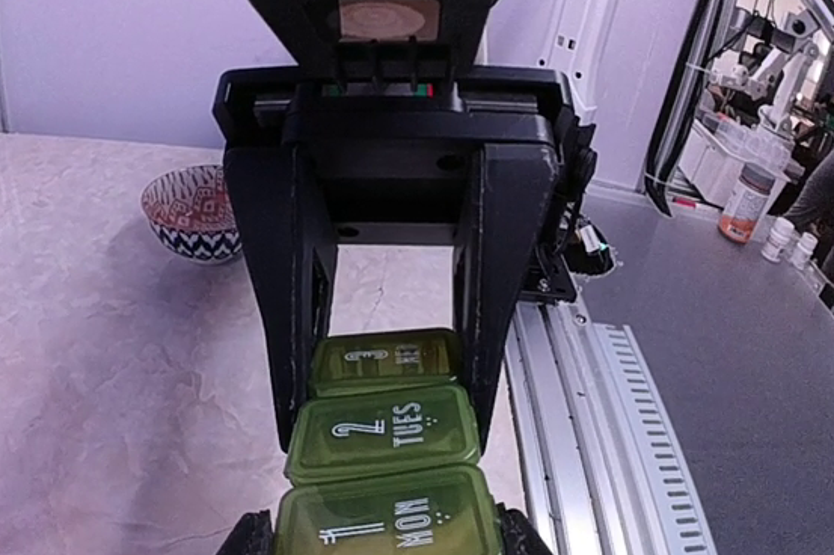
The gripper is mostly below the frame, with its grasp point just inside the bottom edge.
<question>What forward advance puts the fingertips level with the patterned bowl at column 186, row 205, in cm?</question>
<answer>~38.4 centimeters</answer>
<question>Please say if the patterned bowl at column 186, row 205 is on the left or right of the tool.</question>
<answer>left</answer>
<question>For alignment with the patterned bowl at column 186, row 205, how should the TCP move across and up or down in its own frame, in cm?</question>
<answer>left 17.1 centimeters; down 6.1 centimeters</answer>
